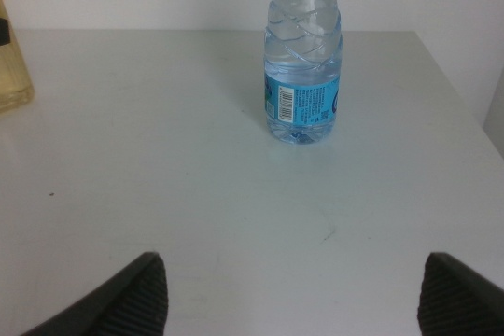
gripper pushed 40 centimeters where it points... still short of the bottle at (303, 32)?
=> no
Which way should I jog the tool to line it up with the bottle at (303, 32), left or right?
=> The answer is right.
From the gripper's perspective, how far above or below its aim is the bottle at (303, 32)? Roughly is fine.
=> Looks like 6 centimeters up.
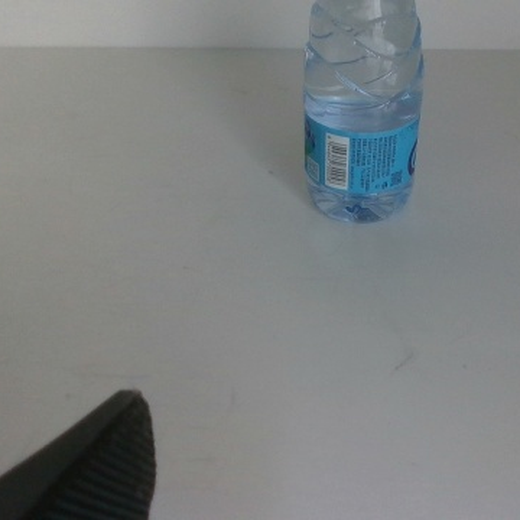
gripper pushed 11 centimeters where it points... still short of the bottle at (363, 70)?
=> yes
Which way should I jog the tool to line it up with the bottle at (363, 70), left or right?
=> The answer is right.
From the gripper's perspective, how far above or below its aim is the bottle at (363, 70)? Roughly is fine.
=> Looks like 5 centimeters up.
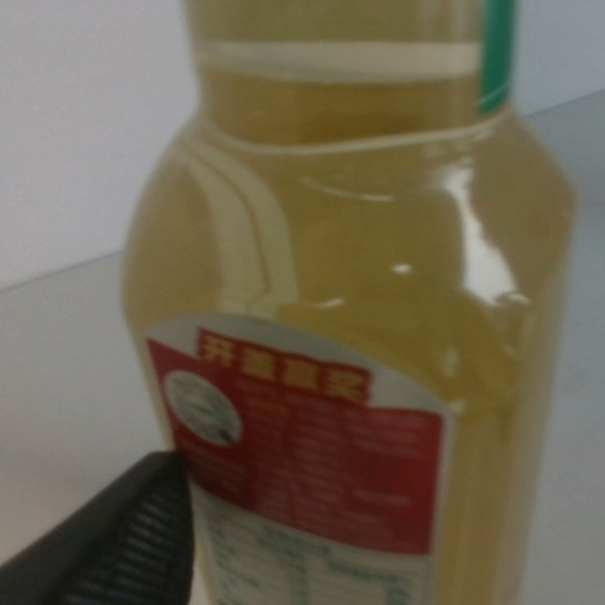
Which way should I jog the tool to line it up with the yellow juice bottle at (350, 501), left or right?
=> The answer is left.
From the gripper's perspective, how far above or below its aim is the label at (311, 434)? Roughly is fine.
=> Looks like 2 centimeters up.
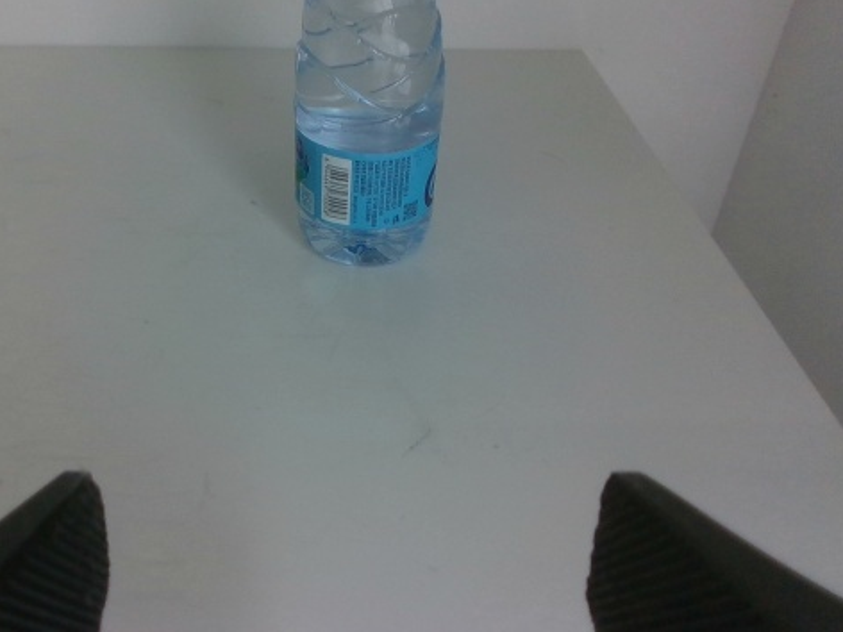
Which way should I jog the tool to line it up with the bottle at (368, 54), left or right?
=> The answer is right.
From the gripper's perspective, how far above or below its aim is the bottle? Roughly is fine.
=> Looks like 5 centimeters up.
